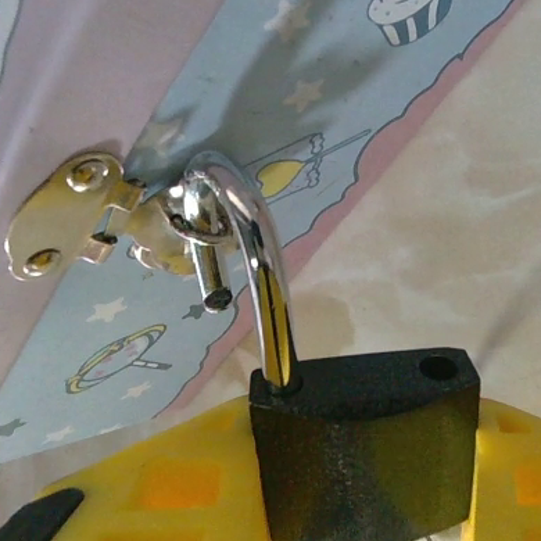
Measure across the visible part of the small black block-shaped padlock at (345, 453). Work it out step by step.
Actual span ≈ 3.0 cm
Edges: (258, 462), (474, 440)
Span in the image = √((474 − 258)² + (462 − 440)²) = 217 px
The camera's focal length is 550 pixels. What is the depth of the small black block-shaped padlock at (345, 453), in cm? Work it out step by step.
Distance = focal length × actual span ÷ span in the image = 550 × 3.0 ÷ 217 = 7.6 cm
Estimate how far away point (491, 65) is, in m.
0.106
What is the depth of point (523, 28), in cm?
10.3
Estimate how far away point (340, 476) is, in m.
0.073
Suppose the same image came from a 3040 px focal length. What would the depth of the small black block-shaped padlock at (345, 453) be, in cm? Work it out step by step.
Distance = focal length × actual span ÷ span in the image = 3040 × 3.0 ÷ 217 = 42.0 cm
